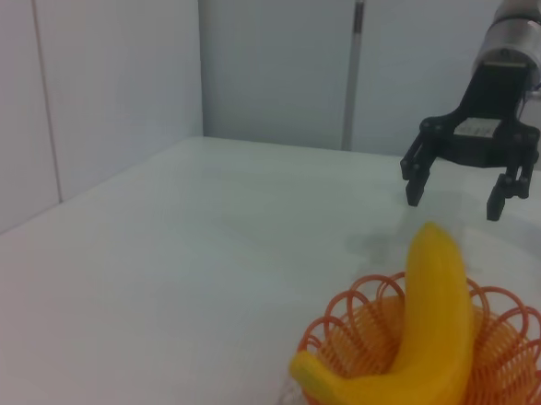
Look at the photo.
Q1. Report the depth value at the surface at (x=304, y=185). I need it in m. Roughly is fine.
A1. Estimated at 0.77 m.

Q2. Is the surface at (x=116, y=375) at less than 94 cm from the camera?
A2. yes

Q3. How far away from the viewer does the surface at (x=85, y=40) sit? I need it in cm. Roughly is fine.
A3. I'd say 70 cm.

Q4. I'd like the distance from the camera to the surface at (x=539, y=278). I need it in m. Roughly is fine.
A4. 0.54 m.

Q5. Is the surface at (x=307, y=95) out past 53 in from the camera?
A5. no

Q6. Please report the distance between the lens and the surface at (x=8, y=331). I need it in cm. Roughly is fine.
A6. Roughly 44 cm.

